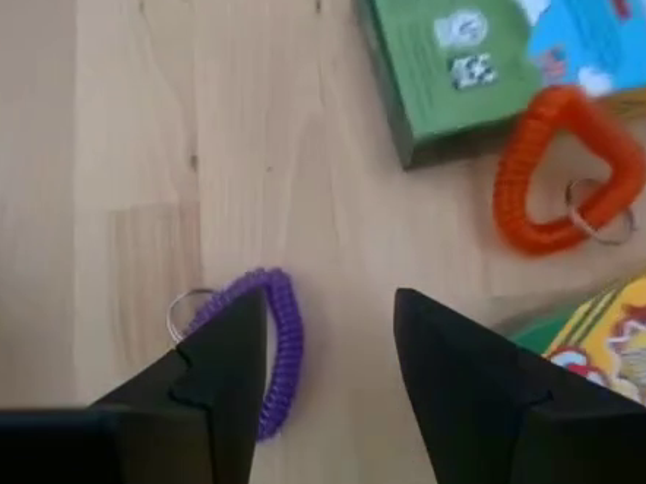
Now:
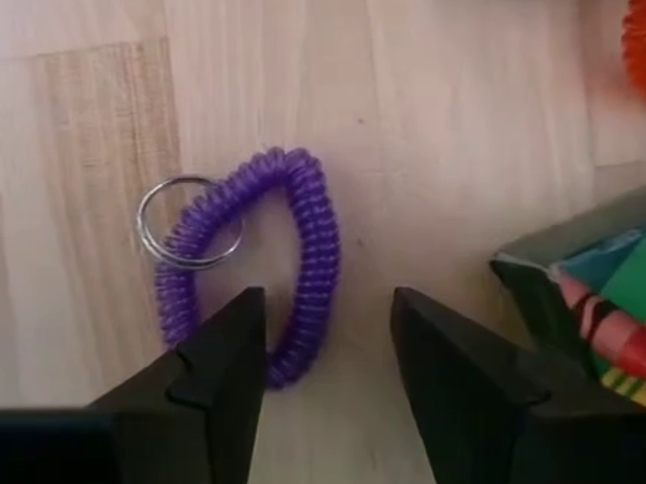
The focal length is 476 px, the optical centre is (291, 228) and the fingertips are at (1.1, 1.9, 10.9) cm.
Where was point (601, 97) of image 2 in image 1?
[490, 250]
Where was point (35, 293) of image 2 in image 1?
[94, 371]
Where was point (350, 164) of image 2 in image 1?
[318, 284]
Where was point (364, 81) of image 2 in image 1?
[329, 232]
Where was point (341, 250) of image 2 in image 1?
[304, 339]
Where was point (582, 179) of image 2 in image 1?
[482, 303]
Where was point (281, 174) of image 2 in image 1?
[263, 285]
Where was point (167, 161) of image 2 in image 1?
[192, 280]
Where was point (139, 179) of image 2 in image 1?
[173, 291]
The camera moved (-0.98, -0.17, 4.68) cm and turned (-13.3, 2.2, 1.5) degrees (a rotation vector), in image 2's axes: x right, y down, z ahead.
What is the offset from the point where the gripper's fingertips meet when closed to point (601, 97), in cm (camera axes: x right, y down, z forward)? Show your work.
Match in image 1: (490, 250)
Lens distortion: small
Corrected for the turn = (490, 250) rotated by (13.3, -2.2, -1.5) degrees = (471, 134)
Disparity in x = 471 - 601 = -130 px
Pixels from centre = 471 - 291 = 180 px
Depth = (focal length * move right - pixels from centre * move ahead) / disparity = (476 * (-0.98) - 180 * 4.68) / (-130) = (-466.48 - 842.4) / (-130) = -1308.88 / (-130) = 10.1 cm
Right of the camera = (x - centre x) * depth / focal length = (601 - 291) * 10.1 / 476 = 6.6 cm
Down from the camera = (y - centre y) * depth / focal length = (97 - 228) * 10.1 / 476 = -2.8 cm
From the fingertips = (right, down, depth) - fingertips = (6.6, -2.8, 10.1) - (1.1, 1.9, 10.9) = (5.5, -4.7, -0.8) cm
Between the fingers? no
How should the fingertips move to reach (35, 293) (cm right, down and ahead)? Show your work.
Match in image 1: (94, 371)
Lens distortion: small
Corrected for the turn = (94, 371) rotated by (13.3, -2.2, -1.5) degrees = (83, 263)
Disparity in x = 83 - 35 = 48 px
Pixels from centre = 83 - 291 = -208 px
Depth = (focal length * move right - pixels from centre * move ahead) / disparity = (476 * (-0.98) - (-208) * 4.68) / 48 = (-466.48 - (-973.44)) / 48 = 506.96 / 48 = 10.6 cm
Right of the camera = (x - centre x) * depth / focal length = (35 - 291) * 10.6 / 476 = -5.7 cm
Down from the camera = (y - centre y) * depth / focal length = (293 - 228) * 10.6 / 476 = 1.4 cm
From the fingertips = (right, down, depth) - fingertips = (-5.7, 1.4, 10.6) - (1.1, 1.9, 10.9) = (-6.8, -0.5, -0.3) cm
Between the fingers? no
